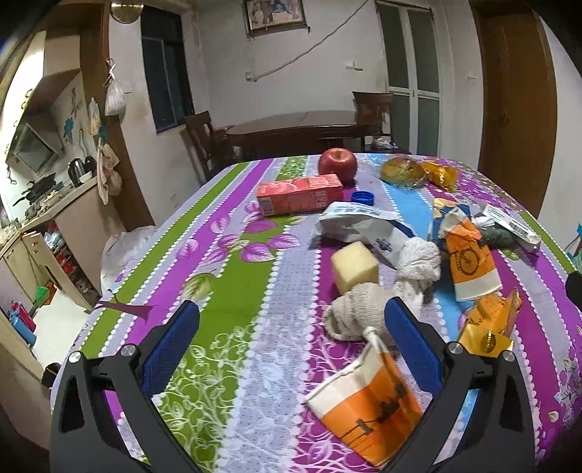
Of the red apple at (338,161) and the red box at (314,193), nearest the camera position is the red box.
The maximum extent of the red box at (314,193) is roughly 13 centimeters.
